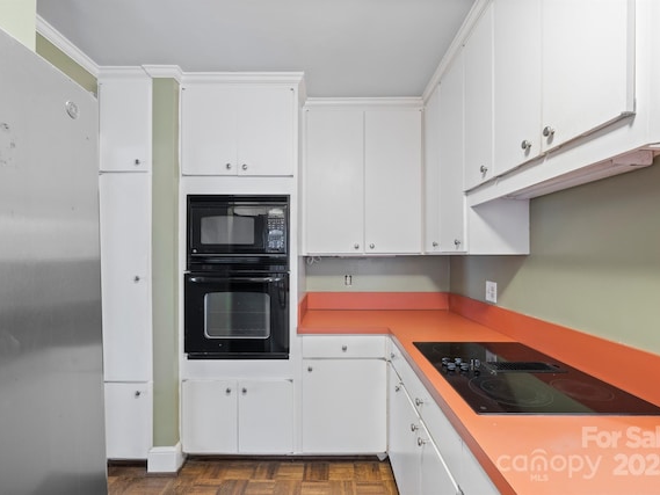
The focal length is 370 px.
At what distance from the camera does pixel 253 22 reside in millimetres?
1738

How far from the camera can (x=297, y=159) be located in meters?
2.25

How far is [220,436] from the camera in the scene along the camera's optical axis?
2.20 m

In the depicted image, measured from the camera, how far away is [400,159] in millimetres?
2548

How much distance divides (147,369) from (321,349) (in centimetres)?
102

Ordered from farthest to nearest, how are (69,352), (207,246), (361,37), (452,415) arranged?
(207,246)
(361,37)
(452,415)
(69,352)

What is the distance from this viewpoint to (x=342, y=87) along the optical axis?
7.80ft

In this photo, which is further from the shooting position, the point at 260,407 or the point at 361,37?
the point at 260,407

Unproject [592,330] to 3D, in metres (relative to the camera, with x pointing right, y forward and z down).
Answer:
(0.95, 1.35, 0.30)

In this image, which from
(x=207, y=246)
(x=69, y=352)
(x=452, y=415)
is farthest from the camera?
(x=207, y=246)

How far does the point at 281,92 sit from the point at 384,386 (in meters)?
1.89

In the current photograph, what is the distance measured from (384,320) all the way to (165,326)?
4.44 ft

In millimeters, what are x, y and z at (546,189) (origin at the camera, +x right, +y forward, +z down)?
(880, 1500, -235)

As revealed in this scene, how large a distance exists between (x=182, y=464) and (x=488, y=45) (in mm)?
2711

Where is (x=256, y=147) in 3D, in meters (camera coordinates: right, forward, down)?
(-0.44, 2.23, -0.60)

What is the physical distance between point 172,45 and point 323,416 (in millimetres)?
2238

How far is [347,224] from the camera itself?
2.55m

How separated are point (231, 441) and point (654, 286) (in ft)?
7.10

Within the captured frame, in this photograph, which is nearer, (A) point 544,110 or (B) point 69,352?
(B) point 69,352

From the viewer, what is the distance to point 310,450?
223 centimetres

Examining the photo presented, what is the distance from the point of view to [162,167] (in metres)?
2.18

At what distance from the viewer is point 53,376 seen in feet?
1.98

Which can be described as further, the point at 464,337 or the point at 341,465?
the point at 341,465
